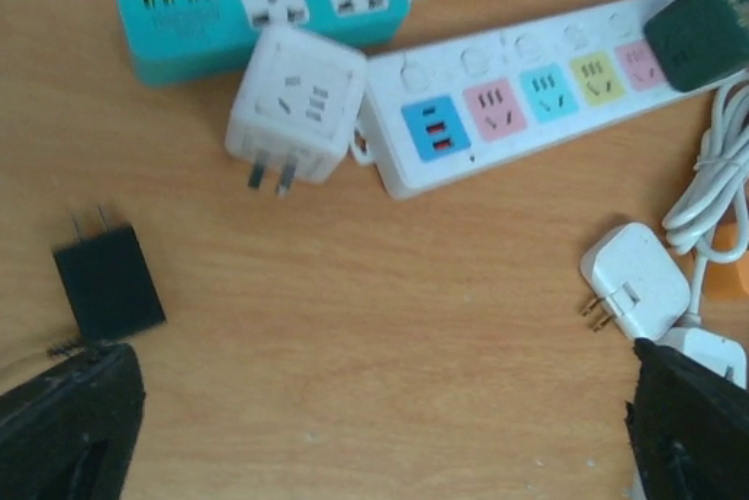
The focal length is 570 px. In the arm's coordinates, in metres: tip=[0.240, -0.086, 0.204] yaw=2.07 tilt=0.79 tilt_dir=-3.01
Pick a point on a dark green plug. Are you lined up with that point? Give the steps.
Dark green plug: at (726, 22)
Going straight down, the gripper lands at: (241, 347)
Offset right in the picture: about 0.263 m
Offset up in the picture: about 0.192 m
Picture right, in the arm's axes = (cos(yaw), sin(yaw)) = (cos(2.07), sin(2.07)) = (-0.479, 0.878)
Picture up, in the arm's axes = (-sin(yaw), cos(yaw)) = (-0.878, -0.479)
Move = offset right * picture right + offset up * picture up = 0.263 * (-0.479, 0.878) + 0.192 * (-0.878, -0.479) = (-0.295, 0.139) m
New position = tip + move = (0.240, -0.086) + (-0.295, 0.139) = (-0.055, 0.053) m
Distance to move = sqrt((-0.295)^2 + 0.139^2) = 0.326 m
Lined up (within 0.02 m)? 0.326 >= 0.02, so no
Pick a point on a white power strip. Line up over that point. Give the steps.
White power strip: at (459, 106)
Going straight down, the gripper lands at: (241, 347)
Offset right in the picture: about 0.109 m
Offset up in the picture: about 0.134 m
Picture right, in the arm's axes = (cos(yaw), sin(yaw)) = (cos(2.07), sin(2.07)) = (-0.479, 0.878)
Picture up, in the arm's axes = (-sin(yaw), cos(yaw)) = (-0.878, -0.479)
Move = offset right * picture right + offset up * picture up = 0.109 * (-0.479, 0.878) + 0.134 * (-0.878, -0.479) = (-0.170, 0.032) m
New position = tip + move = (0.240, -0.086) + (-0.170, 0.032) = (0.070, -0.054) m
Distance to move = sqrt((-0.170)^2 + 0.032^2) = 0.173 m
Lined up before moving (within 0.02 m)? 0.173 >= 0.02, so no
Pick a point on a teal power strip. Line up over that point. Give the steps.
Teal power strip: at (195, 19)
Going straight down, the gripper lands at: (241, 347)
Offset right in the picture: about -0.039 m
Offset up in the picture: about 0.162 m
Picture right, in the arm's axes = (cos(yaw), sin(yaw)) = (cos(2.07), sin(2.07)) = (-0.479, 0.878)
Picture up, in the arm's axes = (-sin(yaw), cos(yaw)) = (-0.878, -0.479)
Move = offset right * picture right + offset up * picture up = -0.039 * (-0.479, 0.878) + 0.162 * (-0.878, -0.479) = (-0.124, -0.112) m
New position = tip + move = (0.240, -0.086) + (-0.124, -0.112) = (0.116, -0.198) m
Distance to move = sqrt((-0.124)^2 + (-0.112)^2) = 0.167 m
Lined up before moving (within 0.02 m)? 0.167 >= 0.02, so no
